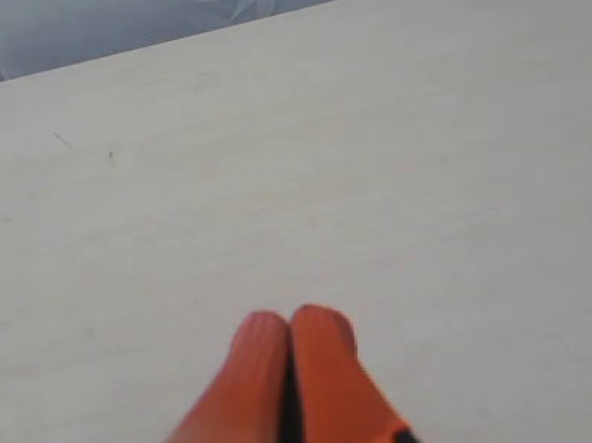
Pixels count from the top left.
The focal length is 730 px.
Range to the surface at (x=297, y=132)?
19.6 inches.
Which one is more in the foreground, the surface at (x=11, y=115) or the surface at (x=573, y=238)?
The surface at (x=573, y=238).
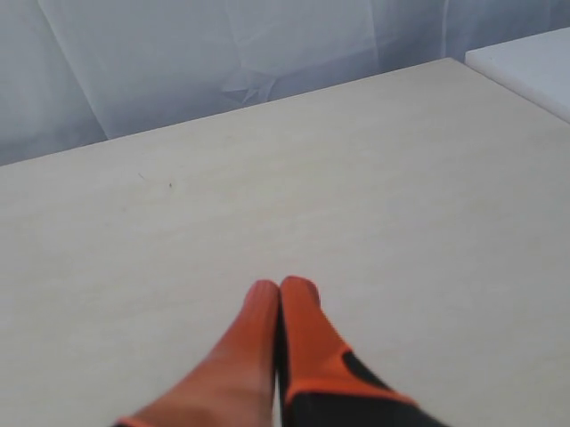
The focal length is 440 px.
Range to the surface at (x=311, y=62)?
27.7 inches.
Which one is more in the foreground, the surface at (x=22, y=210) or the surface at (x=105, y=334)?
The surface at (x=105, y=334).
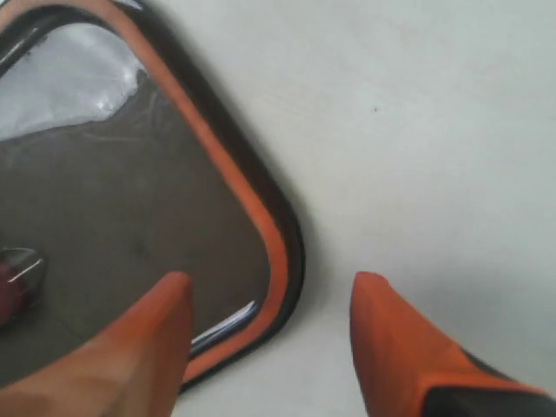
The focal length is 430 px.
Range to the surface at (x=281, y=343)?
6.6 inches.
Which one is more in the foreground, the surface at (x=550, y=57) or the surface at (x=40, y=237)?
The surface at (x=550, y=57).
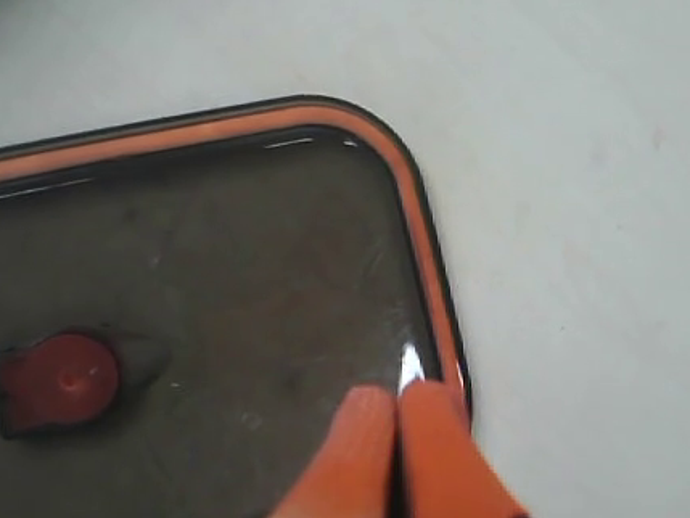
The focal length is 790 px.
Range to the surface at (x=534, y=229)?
11.7 inches.
